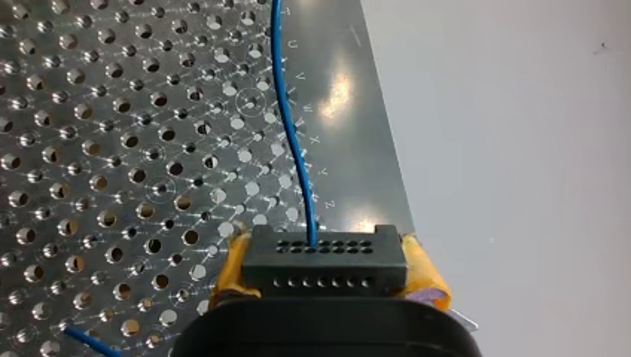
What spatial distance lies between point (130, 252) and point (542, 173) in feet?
0.895

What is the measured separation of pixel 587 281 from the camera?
0.317 m

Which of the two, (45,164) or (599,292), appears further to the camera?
(599,292)

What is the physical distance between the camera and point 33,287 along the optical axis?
0.234 metres

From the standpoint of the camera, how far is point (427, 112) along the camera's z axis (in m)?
0.299

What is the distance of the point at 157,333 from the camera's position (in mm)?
244

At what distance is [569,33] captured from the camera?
0.329m

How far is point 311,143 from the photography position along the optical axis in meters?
0.270

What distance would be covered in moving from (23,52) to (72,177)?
7.3 cm

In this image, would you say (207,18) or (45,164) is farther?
(207,18)

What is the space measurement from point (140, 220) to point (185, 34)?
0.110 meters

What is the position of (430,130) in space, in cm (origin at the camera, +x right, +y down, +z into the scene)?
(7.5, -4.1, 29.8)

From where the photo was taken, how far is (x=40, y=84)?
0.243 meters

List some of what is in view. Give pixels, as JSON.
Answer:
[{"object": "black connector", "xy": [325, 261]}]

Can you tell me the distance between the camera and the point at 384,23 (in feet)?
0.972

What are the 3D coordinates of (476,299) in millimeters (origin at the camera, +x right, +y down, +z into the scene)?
(105, 72, 297)

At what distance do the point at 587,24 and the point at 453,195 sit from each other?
171 millimetres

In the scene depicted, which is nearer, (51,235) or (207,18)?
(51,235)
